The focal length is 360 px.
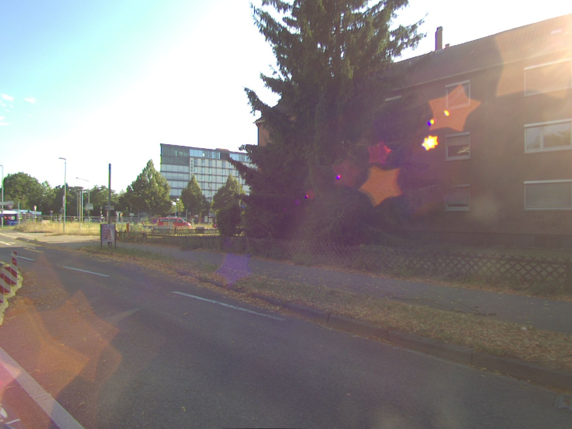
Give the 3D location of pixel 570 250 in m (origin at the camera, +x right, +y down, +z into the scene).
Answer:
(13.02, 1.61, 17.10)

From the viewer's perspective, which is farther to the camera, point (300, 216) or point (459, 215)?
point (459, 215)

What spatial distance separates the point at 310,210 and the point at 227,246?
12.6 ft

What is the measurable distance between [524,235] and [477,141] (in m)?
5.20

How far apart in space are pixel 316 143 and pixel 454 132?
10.3 m

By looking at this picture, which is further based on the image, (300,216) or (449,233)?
(449,233)

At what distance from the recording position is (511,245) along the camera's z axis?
18.5m

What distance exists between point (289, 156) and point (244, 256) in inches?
191

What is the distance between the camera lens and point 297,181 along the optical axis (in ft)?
52.5

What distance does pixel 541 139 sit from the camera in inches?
847

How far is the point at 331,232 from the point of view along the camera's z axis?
11928 mm

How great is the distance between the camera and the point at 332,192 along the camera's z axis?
14092 millimetres

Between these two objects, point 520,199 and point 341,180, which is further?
point 520,199

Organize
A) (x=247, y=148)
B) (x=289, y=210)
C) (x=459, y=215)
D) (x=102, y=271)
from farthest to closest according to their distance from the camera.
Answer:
(x=459, y=215), (x=247, y=148), (x=289, y=210), (x=102, y=271)

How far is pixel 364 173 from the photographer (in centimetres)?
1553

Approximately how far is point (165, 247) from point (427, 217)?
42.5 ft

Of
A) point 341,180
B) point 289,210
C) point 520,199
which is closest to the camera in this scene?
point 341,180

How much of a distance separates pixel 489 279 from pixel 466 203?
1319 cm

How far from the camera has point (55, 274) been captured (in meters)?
9.74

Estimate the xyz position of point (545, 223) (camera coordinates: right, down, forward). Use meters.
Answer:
(12.27, 0.41, 17.64)

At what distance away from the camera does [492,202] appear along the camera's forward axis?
747 inches

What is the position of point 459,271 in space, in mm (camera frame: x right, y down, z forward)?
(3966, 1274, 8435)

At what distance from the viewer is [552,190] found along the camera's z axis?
1759 cm
